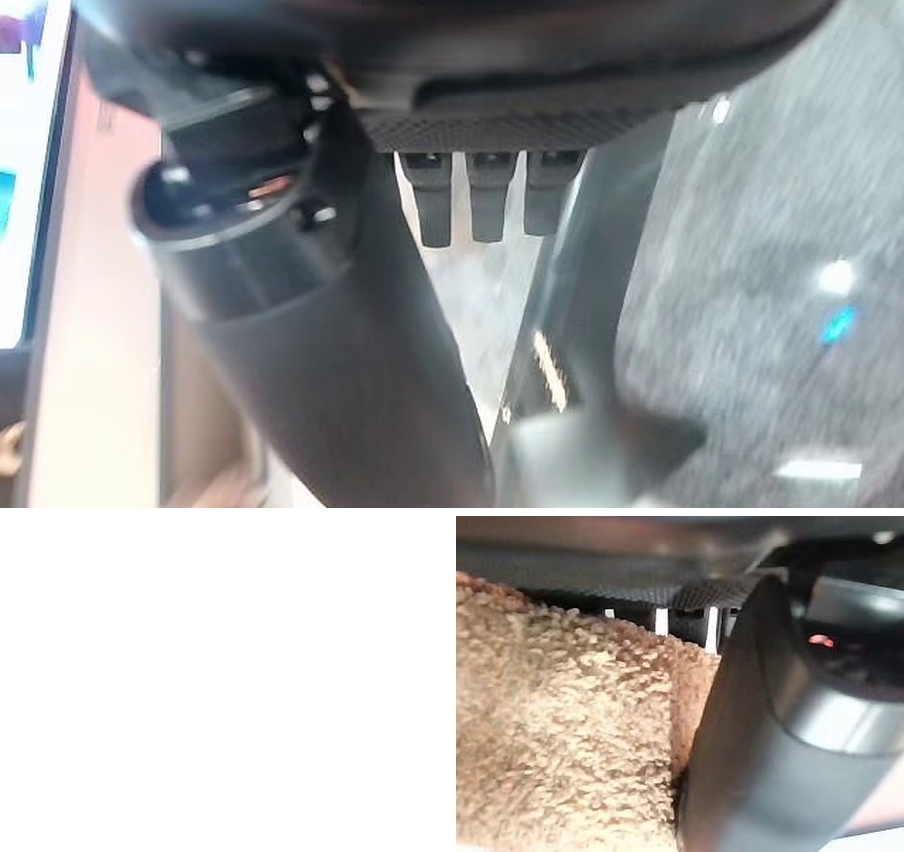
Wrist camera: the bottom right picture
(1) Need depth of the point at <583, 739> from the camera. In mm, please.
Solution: about 83 mm
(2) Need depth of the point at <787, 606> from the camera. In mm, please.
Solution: about 62 mm
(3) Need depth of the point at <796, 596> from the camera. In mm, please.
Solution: about 63 mm
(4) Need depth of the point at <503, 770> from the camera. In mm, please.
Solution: about 82 mm
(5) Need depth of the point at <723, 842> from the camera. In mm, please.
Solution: about 84 mm
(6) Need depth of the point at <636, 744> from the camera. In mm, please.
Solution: about 84 mm
